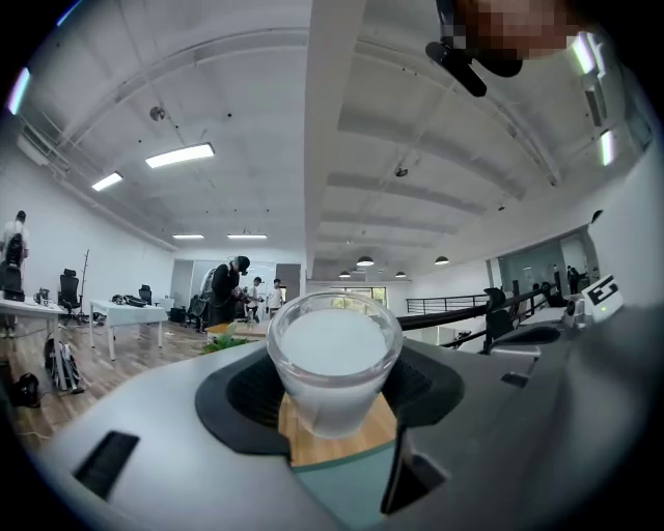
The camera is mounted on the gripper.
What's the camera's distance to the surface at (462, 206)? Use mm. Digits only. 3982
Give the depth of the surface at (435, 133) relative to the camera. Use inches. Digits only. 77.9
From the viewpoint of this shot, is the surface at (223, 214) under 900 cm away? yes
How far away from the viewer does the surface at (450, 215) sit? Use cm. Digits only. 459.8
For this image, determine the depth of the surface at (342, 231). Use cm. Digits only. 597.0
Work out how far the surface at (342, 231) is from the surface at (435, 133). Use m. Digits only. 4.357
